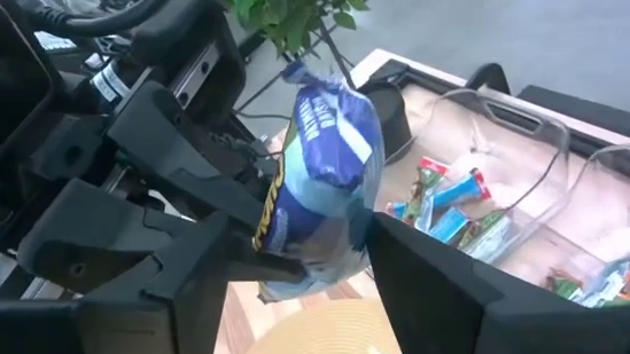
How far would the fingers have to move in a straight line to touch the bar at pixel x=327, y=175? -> 29 millimeters
